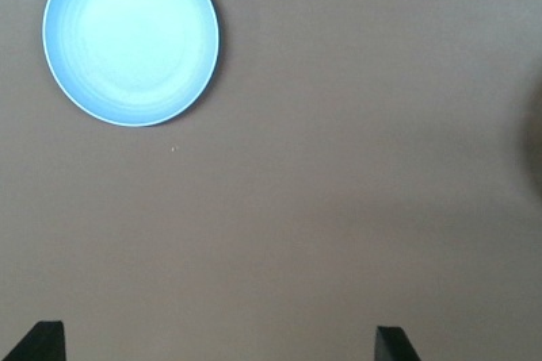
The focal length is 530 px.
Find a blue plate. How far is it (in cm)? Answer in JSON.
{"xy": [132, 34], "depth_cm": 59.7}
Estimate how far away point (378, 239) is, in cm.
64.6
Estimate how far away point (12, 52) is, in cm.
61.7
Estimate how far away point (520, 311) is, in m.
0.66
